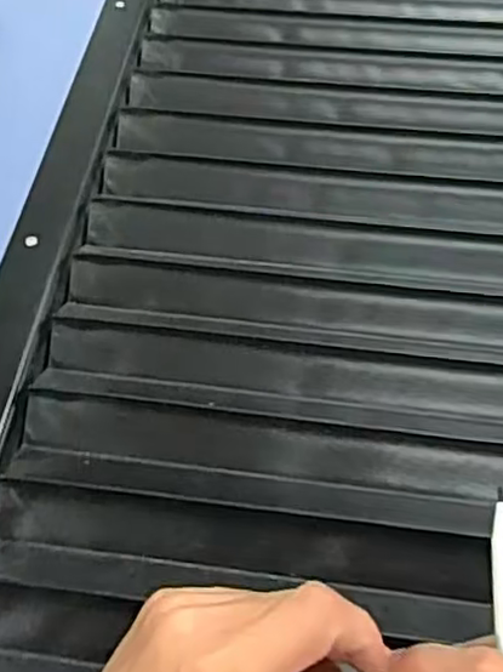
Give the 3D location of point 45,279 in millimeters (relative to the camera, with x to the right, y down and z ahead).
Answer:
(-131, -37, 475)

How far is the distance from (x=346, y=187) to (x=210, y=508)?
9.69 inches

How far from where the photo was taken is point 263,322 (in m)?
0.470

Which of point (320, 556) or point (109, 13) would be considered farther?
point (109, 13)

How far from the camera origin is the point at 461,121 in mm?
575

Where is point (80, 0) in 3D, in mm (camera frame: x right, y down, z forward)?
(-158, -309, 660)

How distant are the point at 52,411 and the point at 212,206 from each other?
0.629 feet

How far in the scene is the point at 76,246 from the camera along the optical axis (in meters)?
0.496

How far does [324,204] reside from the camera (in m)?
0.536

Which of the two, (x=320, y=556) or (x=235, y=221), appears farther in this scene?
(x=235, y=221)

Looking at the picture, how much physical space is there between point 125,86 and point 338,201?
0.199 meters

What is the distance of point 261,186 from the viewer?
53.4cm

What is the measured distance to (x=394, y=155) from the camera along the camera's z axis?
1.807 feet

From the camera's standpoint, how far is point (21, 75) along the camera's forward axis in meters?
0.616

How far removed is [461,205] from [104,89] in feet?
0.939

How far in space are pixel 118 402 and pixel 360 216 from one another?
0.708 ft

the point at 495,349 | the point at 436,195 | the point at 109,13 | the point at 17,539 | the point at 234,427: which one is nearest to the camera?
the point at 17,539

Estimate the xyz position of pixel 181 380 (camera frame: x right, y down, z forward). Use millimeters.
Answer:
(-42, 24, 448)

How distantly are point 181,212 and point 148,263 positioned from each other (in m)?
0.053

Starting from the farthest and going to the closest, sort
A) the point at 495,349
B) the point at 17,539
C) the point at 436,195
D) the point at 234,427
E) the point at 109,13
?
the point at 109,13 → the point at 436,195 → the point at 495,349 → the point at 234,427 → the point at 17,539

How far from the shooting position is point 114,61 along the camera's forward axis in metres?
0.600

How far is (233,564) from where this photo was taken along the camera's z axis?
39.3 centimetres
